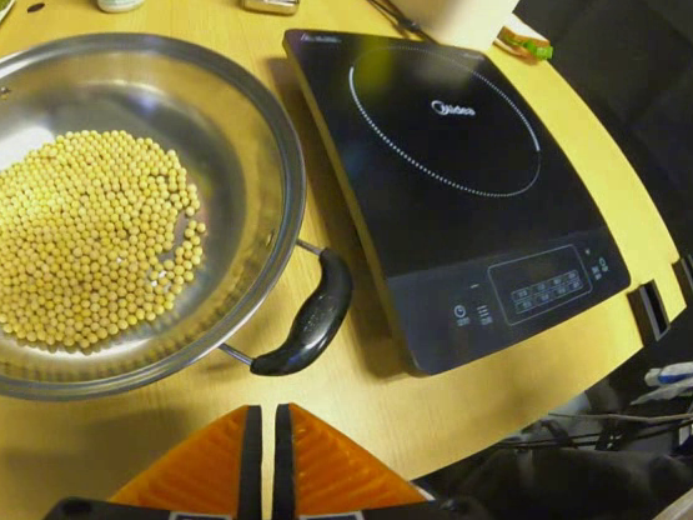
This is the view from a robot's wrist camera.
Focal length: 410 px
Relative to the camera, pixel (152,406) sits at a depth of 0.208 meters.
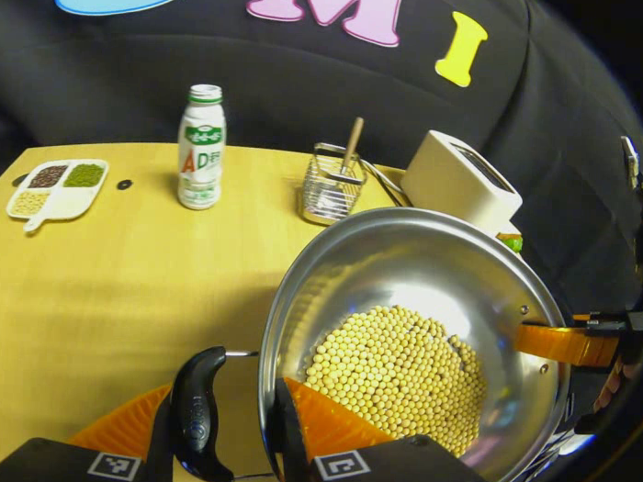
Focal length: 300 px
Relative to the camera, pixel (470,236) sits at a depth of 0.245 meters.
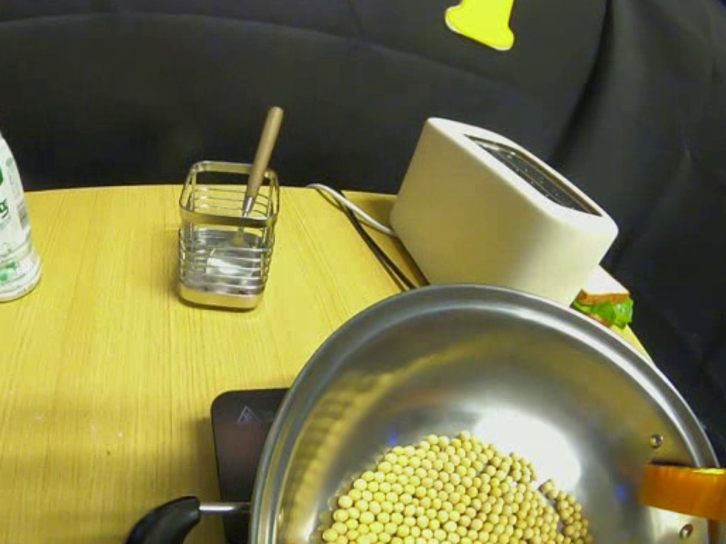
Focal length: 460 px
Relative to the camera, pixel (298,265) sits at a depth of 0.445 meters.
